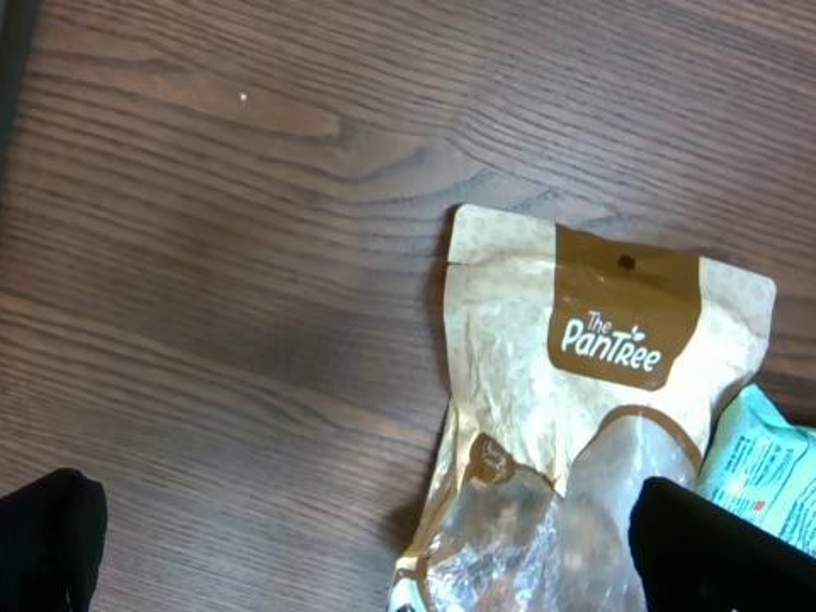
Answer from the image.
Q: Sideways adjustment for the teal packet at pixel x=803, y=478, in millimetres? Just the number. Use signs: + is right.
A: 194
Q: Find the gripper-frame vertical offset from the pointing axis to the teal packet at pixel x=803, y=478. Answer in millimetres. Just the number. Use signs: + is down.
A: 100
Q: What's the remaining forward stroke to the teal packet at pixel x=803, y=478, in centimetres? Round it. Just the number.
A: 11
